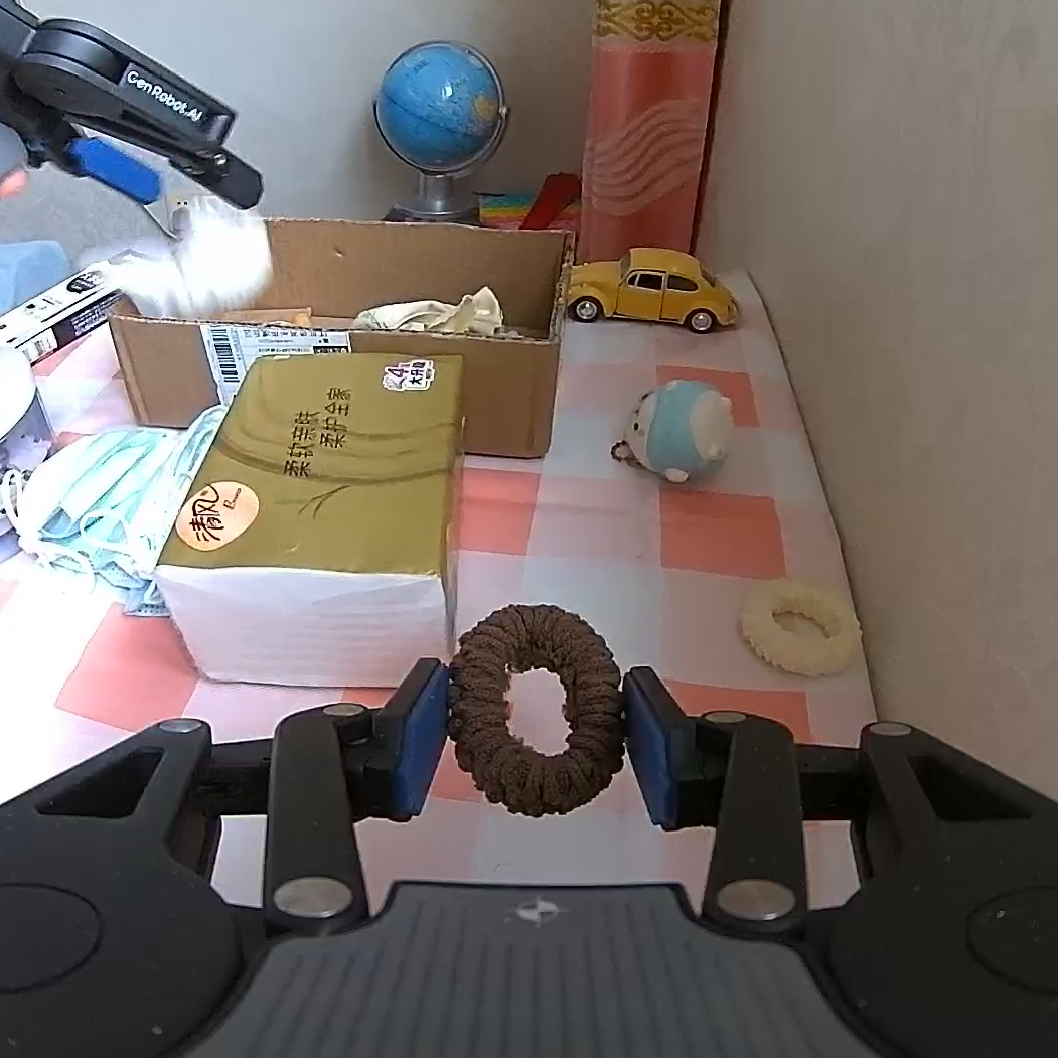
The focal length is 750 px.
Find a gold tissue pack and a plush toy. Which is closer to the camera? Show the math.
Gold tissue pack: pixel (322, 512), depth ≈ 23.7 cm
Plush toy: pixel (679, 442), depth ≈ 32.9 cm
Compare the depths: 23.7 < 32.9
Answer: gold tissue pack
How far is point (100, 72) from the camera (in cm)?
18.9
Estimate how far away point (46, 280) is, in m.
0.821
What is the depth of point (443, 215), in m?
1.137
